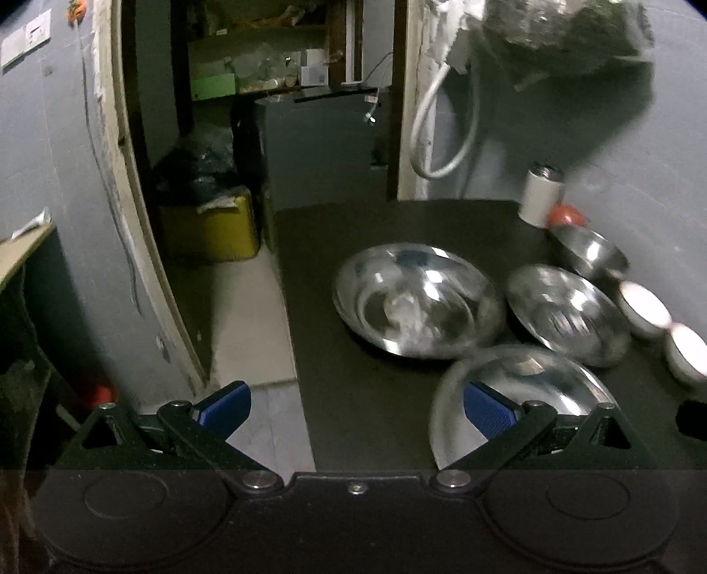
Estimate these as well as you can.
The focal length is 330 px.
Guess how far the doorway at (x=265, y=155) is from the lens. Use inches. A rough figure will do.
About 41 inches from the camera.
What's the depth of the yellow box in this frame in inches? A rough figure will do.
62 inches.
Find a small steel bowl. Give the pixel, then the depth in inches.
(x=592, y=254), 16 inches
